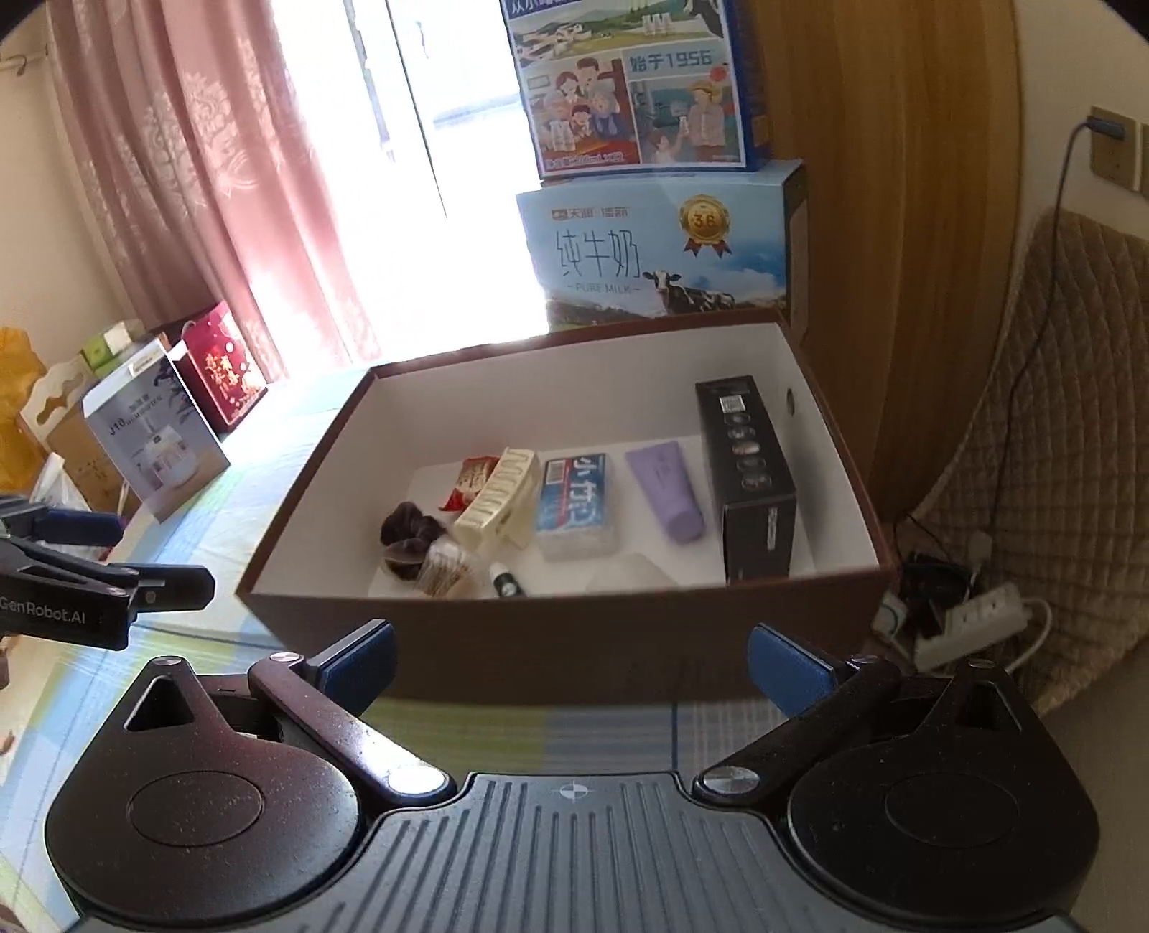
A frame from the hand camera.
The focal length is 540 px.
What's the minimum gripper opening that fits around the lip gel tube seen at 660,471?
0.034 m.
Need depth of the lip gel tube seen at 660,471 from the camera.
0.408 m.
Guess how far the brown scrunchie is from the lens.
0.402 m.
